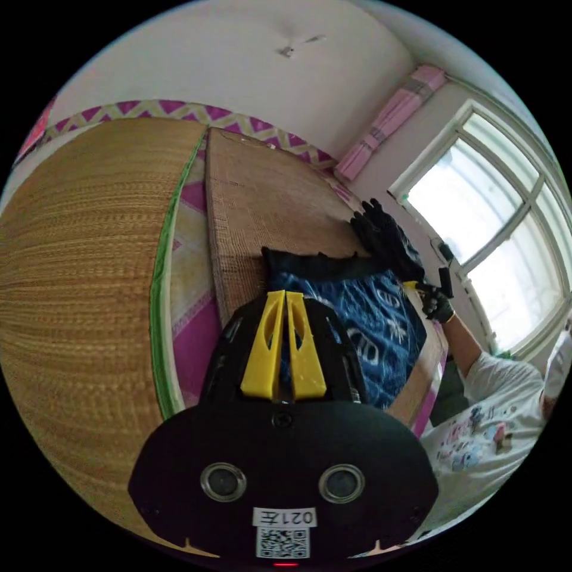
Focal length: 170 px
Prompt: In terms of distance from the camera, by what margin does the point at (399, 327) exceed the point at (273, 298)? Roughly is fine.
Response: 27 centimeters

Prompt: Using depth, how far is the point at (399, 327) from the point at (254, 155)? Roughly is fine.
Response: 103 centimeters

Prompt: The point at (254, 155) is how far from the camera? Roughly is fine.
Response: 74 centimeters

Prompt: The point at (270, 255) nearer to the lens than the point at (248, 187)?
Response: yes

Prompt: Find the distance between the point at (152, 230) and the camera. Roughly is fine.
Response: 20 centimeters

Prompt: How far away from the viewer does the point at (311, 396) sit? Roughly is fine.
Response: 6 centimeters

